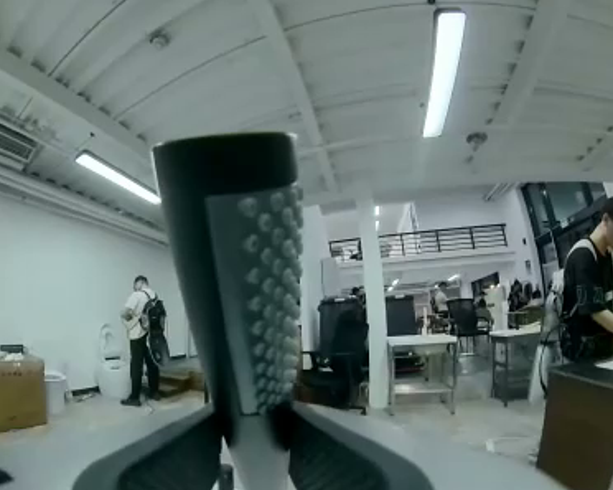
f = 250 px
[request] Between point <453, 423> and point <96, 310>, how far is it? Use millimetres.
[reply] approx 4651 millimetres
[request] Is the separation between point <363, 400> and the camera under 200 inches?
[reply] yes
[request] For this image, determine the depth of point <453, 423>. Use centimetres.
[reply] 193.2 centimetres, roughly.
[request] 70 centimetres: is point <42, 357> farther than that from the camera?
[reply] yes
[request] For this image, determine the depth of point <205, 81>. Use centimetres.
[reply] 181.3 centimetres from the camera.
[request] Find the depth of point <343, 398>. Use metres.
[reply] About 2.473 metres.
